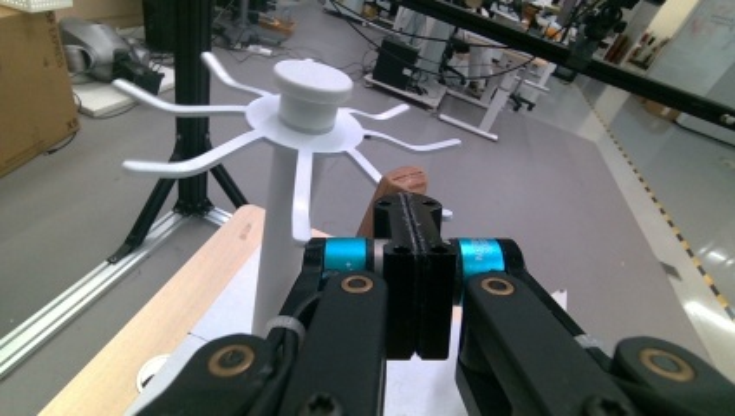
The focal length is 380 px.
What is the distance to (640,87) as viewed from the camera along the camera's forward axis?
864 millimetres

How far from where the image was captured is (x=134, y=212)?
1428 millimetres

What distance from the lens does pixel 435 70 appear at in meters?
3.341

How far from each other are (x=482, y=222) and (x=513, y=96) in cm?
255.5

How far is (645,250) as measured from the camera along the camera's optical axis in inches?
92.59

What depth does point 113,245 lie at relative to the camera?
128.9 centimetres

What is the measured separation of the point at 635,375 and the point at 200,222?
157.8 cm

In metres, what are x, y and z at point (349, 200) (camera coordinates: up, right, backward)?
(0.032, -0.084, -1.881)

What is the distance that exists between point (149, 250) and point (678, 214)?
3668 mm

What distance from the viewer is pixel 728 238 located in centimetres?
286.7

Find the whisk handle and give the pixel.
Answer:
(401,184)

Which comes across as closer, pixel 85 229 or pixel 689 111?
pixel 689 111

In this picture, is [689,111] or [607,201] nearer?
[689,111]

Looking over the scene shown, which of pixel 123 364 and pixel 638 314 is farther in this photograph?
pixel 638 314

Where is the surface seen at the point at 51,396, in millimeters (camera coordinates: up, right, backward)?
(-459, -762, -903)

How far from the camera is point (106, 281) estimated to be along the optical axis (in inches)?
45.72

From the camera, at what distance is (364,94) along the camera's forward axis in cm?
303.2

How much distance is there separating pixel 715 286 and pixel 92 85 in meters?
3.716
